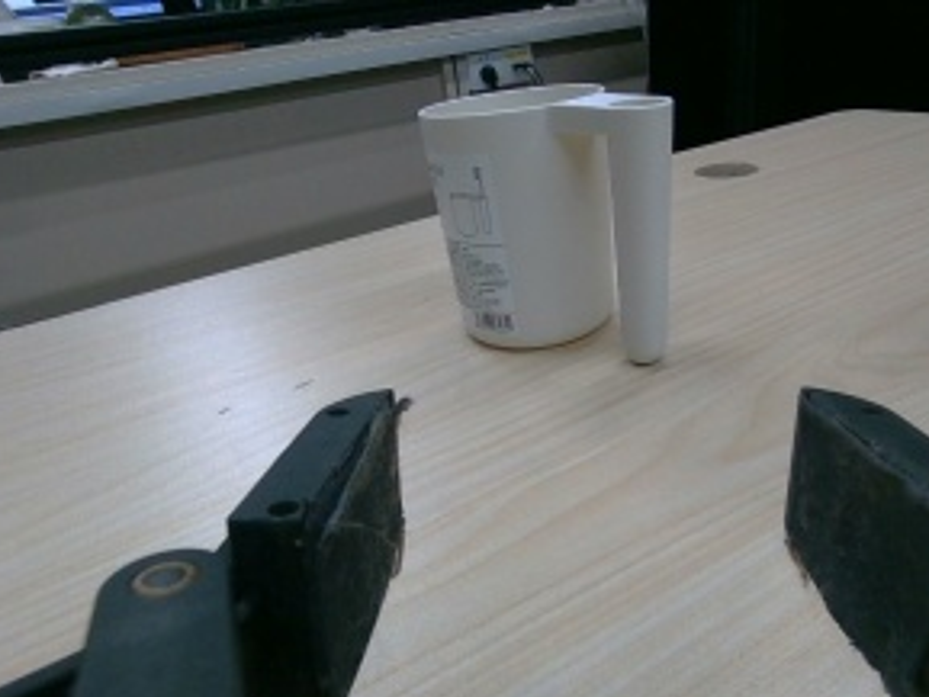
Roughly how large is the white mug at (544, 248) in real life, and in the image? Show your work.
Actual span ≈ 11.6 cm
Endpoints: (544, 88), (544, 345)
Span in the image = 345 - 88 = 257 px
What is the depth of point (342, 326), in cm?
34.9
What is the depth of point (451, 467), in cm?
23.1
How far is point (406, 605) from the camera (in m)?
0.180
